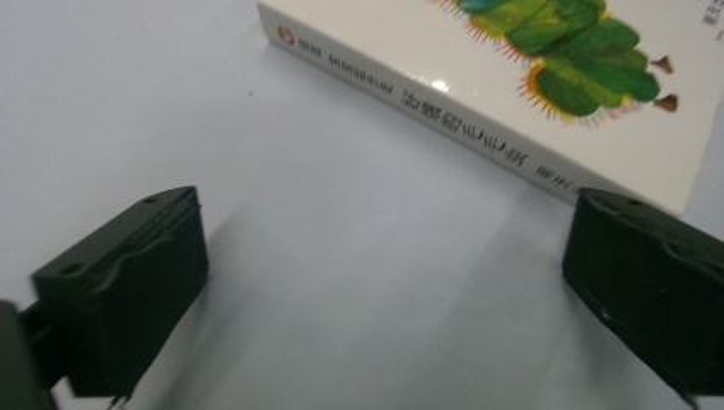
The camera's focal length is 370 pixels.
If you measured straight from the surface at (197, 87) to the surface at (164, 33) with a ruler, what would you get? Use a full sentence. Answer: The surface at (197, 87) and the surface at (164, 33) sit about 0.029 m from each other.
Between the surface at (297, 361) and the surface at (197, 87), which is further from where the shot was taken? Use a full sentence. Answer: For the surface at (197, 87) versus the surface at (297, 361), the deeper object is the surface at (197, 87).
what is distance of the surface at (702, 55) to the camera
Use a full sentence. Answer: The z-distance from the camera to the surface at (702, 55) is 0.106 m.
